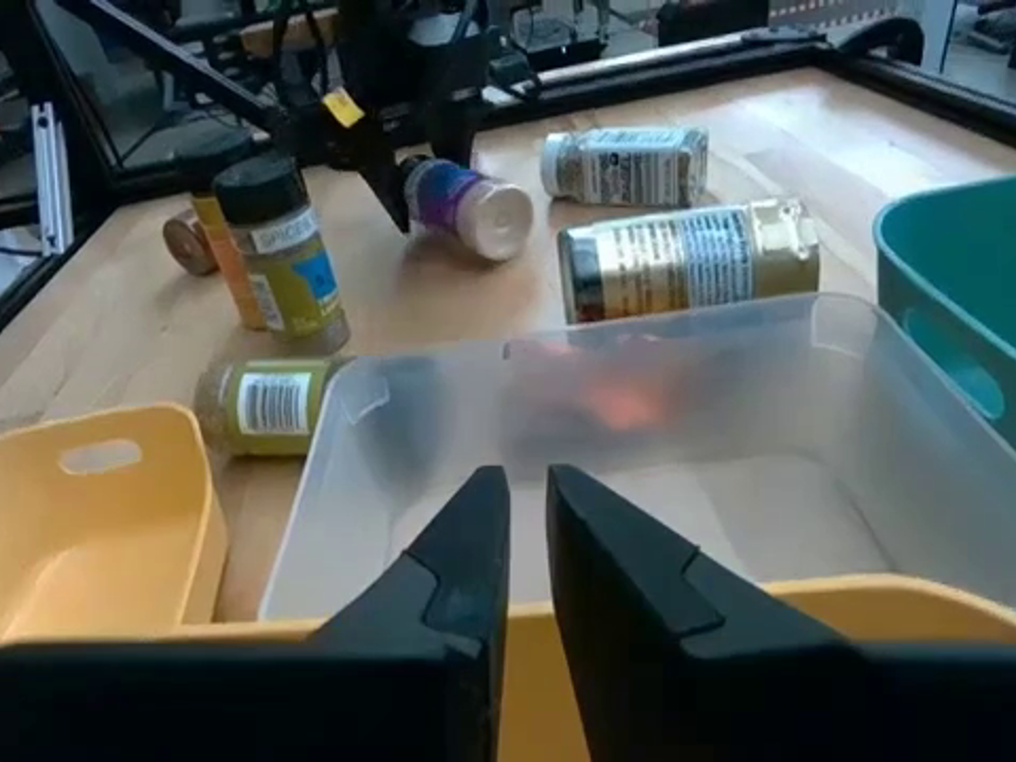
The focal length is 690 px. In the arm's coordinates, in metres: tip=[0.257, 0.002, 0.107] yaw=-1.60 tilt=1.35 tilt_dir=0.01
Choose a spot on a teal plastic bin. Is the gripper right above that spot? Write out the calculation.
Teal plastic bin: at (1006, 252)
Going straight down, the gripper lands at: (548, 663)
Offset right in the image ≈ 0.210 m
Offset up in the image ≈ 0.187 m
Image right, in the arm's axes = (cos(yaw), sin(yaw)) = (cos(-1.60), sin(-1.60)) = (-0.029, -1.000)
Image up, in the arm's axes = (-sin(yaw), cos(yaw)) = (1.000, -0.029)
Move = offset right * image right + offset up * image up = 0.210 * (-0.029, -1.000) + 0.187 * (1.000, -0.029) = (0.181, -0.215) m
New position = tip + move = (0.257, 0.002) + (0.181, -0.215) = (0.438, -0.213) m
Length of the move = sqrt(0.181^2 + (-0.215)^2) = 0.281 m
Lined up (within 0.02 m)? 0.281 >= 0.02, so no
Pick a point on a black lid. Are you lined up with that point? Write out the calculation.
Black lid: at (259, 187)
Going straight down, the gripper lands at: (548, 663)
Offset right in the image ≈ -0.119 m
Offset up in the image ≈ 0.275 m
Image right, in the arm's axes = (cos(yaw), sin(yaw)) = (cos(-1.60), sin(-1.60)) = (-0.029, -1.000)
Image up, in the arm's axes = (-sin(yaw), cos(yaw)) = (1.000, -0.029)
Move = offset right * image right + offset up * image up = -0.119 * (-0.029, -1.000) + 0.275 * (1.000, -0.029) = (0.278, 0.111) m
New position = tip + move = (0.257, 0.002) + (0.278, 0.111) = (0.535, 0.113) m
Length of the move = sqrt(0.278^2 + 0.111^2) = 0.299 m
Lined up (within 0.02 m)? 0.299 >= 0.02, so no
